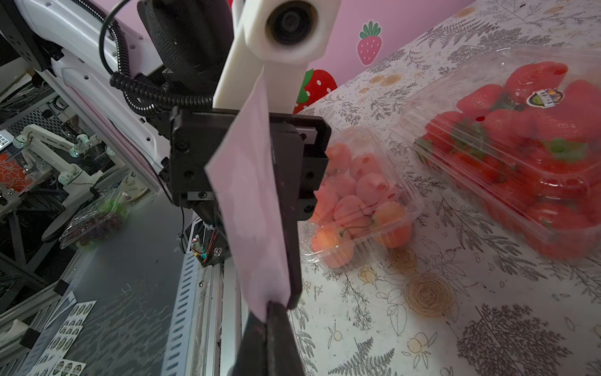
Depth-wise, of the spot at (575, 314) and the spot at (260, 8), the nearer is the spot at (260, 8).
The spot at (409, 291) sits 27.4 cm from the camera.
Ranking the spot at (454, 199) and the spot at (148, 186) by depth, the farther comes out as the spot at (148, 186).
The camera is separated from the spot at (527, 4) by 53.2 cm.
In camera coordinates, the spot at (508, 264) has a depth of 25.6 cm.
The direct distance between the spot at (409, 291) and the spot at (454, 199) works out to 11.4 cm.
